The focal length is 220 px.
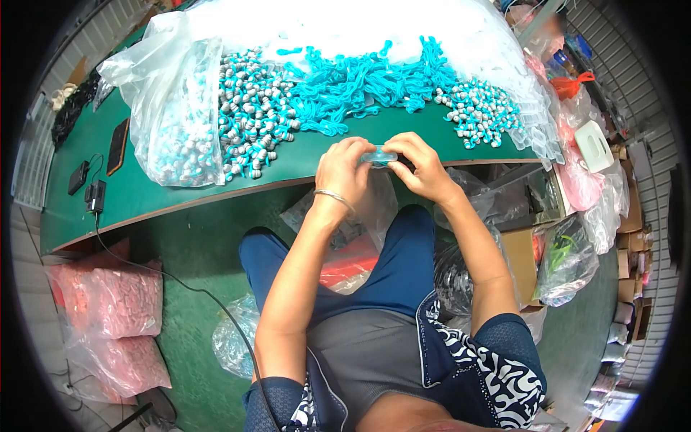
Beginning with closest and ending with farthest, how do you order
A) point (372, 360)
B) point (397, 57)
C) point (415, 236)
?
point (372, 360) → point (397, 57) → point (415, 236)

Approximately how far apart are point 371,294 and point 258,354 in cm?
28.7

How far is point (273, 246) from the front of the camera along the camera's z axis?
531mm

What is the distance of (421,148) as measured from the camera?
302 millimetres

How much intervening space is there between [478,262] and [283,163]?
14.41 inches

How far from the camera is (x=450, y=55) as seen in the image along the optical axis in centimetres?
38.4

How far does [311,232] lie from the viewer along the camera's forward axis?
0.289 meters

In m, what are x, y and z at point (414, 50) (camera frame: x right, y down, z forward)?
(0.132, -0.346, 0.337)

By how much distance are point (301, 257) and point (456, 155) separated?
0.327 m

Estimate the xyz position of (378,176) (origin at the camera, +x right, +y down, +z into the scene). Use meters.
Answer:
(0.080, -0.122, 0.603)

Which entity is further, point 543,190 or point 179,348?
point 179,348

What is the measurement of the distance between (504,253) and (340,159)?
95.6cm

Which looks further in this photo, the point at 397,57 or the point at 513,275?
the point at 513,275

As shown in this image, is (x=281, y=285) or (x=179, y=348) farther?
(x=179, y=348)

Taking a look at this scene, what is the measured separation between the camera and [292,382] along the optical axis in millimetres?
209

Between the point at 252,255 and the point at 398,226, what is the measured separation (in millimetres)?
396

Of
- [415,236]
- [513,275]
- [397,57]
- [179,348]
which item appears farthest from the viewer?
[179,348]

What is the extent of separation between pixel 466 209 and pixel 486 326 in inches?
7.43

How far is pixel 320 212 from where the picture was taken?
29.0cm

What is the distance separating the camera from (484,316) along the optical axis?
0.885 feet

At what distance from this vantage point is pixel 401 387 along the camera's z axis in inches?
7.57

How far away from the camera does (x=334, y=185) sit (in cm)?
28.7

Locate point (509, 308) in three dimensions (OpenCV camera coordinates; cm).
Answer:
(23.9, 13.2, 24.8)
